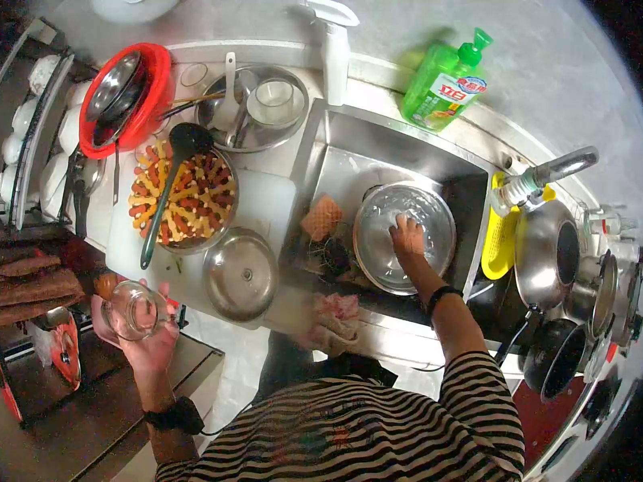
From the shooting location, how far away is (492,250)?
1.680ft

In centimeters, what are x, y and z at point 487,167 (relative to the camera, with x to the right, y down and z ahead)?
(39.9, -17.1, 46.8)

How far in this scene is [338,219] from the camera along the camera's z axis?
0.665m

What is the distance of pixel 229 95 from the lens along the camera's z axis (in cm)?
41.0

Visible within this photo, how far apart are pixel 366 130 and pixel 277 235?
0.421 metres

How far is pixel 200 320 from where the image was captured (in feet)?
3.953

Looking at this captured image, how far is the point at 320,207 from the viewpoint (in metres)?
0.653

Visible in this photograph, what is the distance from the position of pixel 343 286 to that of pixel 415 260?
0.713 ft

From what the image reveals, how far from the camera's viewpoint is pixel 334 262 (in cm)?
65.8

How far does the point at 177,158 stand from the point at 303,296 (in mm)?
399

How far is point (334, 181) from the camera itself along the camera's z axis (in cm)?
66.1

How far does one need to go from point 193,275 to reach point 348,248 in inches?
15.84

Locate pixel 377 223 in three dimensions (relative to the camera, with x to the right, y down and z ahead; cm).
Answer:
(14.6, -4.4, 62.8)

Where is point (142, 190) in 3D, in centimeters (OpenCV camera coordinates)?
(-34.6, -10.1, 38.2)

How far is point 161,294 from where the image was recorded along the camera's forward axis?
312 mm

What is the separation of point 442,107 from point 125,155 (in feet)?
2.408

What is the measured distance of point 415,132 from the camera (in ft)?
1.547
